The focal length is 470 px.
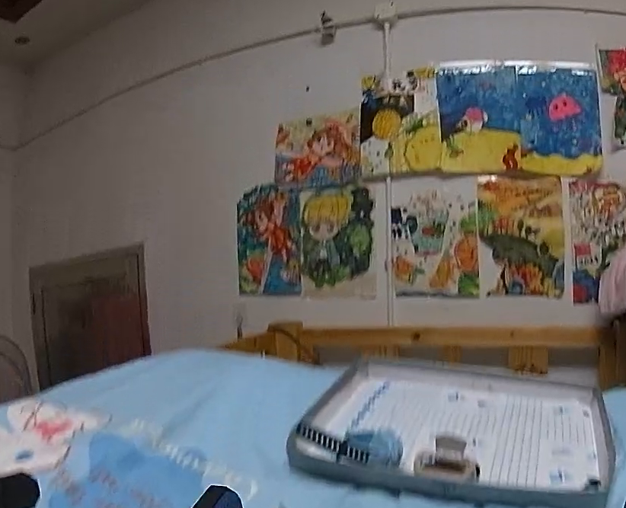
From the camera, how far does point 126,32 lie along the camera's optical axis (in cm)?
201.9

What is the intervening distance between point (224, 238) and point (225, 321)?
297 mm

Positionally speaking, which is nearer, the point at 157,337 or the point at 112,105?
the point at 157,337

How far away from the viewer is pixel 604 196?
46.81 inches

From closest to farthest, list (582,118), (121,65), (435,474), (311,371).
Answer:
(435,474) → (311,371) → (582,118) → (121,65)

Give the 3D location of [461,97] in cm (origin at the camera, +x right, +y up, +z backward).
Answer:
(43.4, 50.8, -137.4)

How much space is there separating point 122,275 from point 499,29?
66.90 inches

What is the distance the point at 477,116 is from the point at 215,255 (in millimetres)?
1012

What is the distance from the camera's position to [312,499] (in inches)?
16.73

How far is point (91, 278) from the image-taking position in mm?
2005

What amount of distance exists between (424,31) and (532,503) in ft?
4.83

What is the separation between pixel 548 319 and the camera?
124.1 centimetres

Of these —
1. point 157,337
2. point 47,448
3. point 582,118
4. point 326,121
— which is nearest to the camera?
point 47,448

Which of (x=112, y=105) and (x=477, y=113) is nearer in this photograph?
(x=477, y=113)

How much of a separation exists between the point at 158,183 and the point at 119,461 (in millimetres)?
1542

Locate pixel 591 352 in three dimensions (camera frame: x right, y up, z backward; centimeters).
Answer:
(79.5, -26.1, -115.6)

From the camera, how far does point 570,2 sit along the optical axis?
48.94 inches

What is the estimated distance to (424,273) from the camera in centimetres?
139.8

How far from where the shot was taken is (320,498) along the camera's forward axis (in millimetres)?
427

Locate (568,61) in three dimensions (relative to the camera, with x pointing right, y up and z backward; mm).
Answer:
(744, 658, -1245)

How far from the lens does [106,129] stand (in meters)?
2.01

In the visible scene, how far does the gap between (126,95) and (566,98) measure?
70.19 inches

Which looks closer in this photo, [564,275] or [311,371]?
[311,371]
